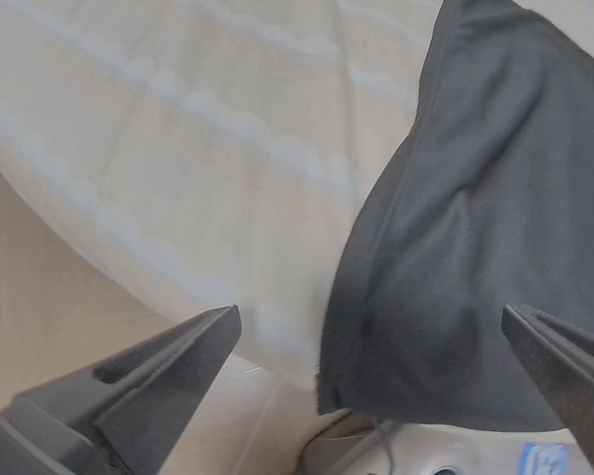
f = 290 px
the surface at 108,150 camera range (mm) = 139
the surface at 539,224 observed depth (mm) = 135
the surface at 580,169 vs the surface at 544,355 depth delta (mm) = 91
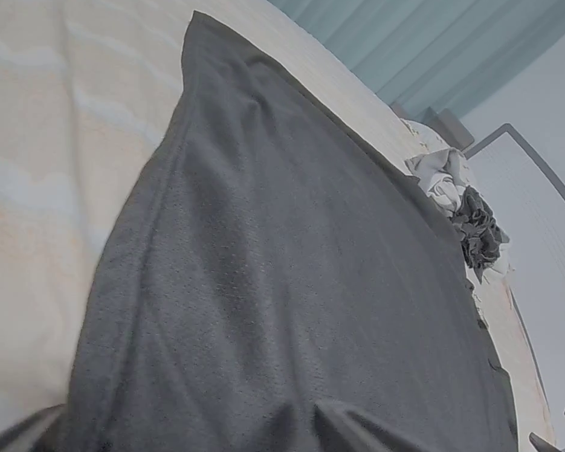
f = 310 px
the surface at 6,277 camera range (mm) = 69
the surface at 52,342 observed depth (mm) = 71
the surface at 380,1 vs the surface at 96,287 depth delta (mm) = 1337
